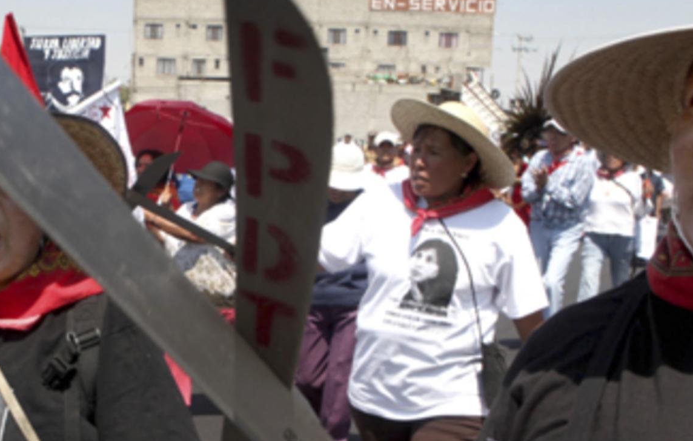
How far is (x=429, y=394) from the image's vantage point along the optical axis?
357cm

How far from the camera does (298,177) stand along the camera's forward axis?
35.8 inches

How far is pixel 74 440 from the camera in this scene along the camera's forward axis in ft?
6.24

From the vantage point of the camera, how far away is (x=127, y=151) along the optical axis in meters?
6.10

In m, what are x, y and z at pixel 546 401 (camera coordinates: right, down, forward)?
(0.34, 0.31, 1.65)

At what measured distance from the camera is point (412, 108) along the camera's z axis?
409 cm

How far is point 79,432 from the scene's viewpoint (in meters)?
1.91

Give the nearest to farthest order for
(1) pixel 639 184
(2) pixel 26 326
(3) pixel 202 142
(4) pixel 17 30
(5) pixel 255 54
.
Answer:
(5) pixel 255 54 < (2) pixel 26 326 < (4) pixel 17 30 < (3) pixel 202 142 < (1) pixel 639 184

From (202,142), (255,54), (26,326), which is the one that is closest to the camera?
(255,54)

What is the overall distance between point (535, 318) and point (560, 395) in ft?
6.97

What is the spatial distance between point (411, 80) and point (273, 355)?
66.9 meters

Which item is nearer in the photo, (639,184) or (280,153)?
(280,153)

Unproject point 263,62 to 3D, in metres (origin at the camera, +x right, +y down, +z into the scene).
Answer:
(-0.07, -0.14, 0.86)

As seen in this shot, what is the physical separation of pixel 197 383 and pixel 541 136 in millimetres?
5674

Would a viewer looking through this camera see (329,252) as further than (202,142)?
No

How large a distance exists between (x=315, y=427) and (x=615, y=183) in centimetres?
906

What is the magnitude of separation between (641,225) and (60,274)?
10.2m

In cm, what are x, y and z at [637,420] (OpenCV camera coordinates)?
(46, 31, 152)

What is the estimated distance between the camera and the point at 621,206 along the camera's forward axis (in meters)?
9.70

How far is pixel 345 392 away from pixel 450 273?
1.31m

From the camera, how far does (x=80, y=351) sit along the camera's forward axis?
1951 mm

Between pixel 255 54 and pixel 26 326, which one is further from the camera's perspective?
pixel 26 326

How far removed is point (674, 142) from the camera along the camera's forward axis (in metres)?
1.75
